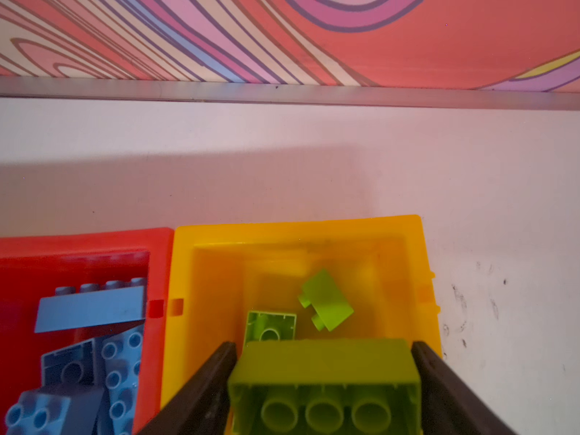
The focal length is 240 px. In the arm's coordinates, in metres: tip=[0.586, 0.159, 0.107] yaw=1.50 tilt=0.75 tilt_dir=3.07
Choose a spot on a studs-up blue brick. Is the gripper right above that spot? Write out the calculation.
Studs-up blue brick: pixel (114, 304)
Where the gripper would land: (324, 356)
Gap right in the image ≈ -0.126 m
Gap up in the image ≈ 0.015 m
Image right, in the arm's axes = (cos(yaw), sin(yaw)) = (cos(1.50), sin(1.50)) = (0.071, 0.997)
Image up, in the arm's axes = (-sin(yaw), cos(yaw)) = (-0.997, 0.071)
Move = gap right × image right + gap up × image up = -0.126 × (0.071, 0.997) + 0.015 × (-0.997, 0.071) = (-0.024, -0.125) m
New position = tip + move = (0.586, 0.159) + (-0.024, -0.125) = (0.562, 0.034) m
Length of the move = √((-0.024)² + (-0.125)²) = 0.127 m
Lined up (within 0.02 m)? 0.127 ≥ 0.02, so no
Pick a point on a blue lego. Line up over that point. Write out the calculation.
Blue lego: pixel (54, 410)
Where the gripper would land: (324, 356)
Gap right in the image ≈ -0.145 m
Gap up in the image ≈ -0.035 m
Image right, in the arm's axes = (cos(yaw), sin(yaw)) = (cos(1.50), sin(1.50)) = (0.071, 0.997)
Image up, in the arm's axes = (-sin(yaw), cos(yaw)) = (-0.997, 0.071)
Move = gap right × image right + gap up × image up = -0.145 × (0.071, 0.997) + (-0.035) × (-0.997, 0.071) = (0.025, -0.147) m
New position = tip + move = (0.586, 0.159) + (0.025, -0.147) = (0.611, 0.012) m
Length of the move = √(0.025² + (-0.147)²) = 0.149 m
Lined up before the move (within 0.02 m)? 0.149 ≥ 0.02, so no
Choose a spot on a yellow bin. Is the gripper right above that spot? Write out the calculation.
Yellow bin: pixel (216, 252)
Where the gripper would land: (324, 356)
Gap right in the image ≈ -0.060 m
Gap up in the image ≈ 0.042 m
Image right, in the arm's axes = (cos(yaw), sin(yaw)) = (cos(1.50), sin(1.50)) = (0.071, 0.997)
Image up, in the arm's axes = (-sin(yaw), cos(yaw)) = (-0.997, 0.071)
Move = gap right × image right + gap up × image up = -0.060 × (0.071, 0.997) + 0.042 × (-0.997, 0.071) = (-0.046, -0.057) m
New position = tip + move = (0.586, 0.159) + (-0.046, -0.057) = (0.540, 0.102) m
Length of the move = √((-0.046)² + (-0.057)²) = 0.073 m
Lined up (within 0.02 m)? 0.073 ≥ 0.02, so no
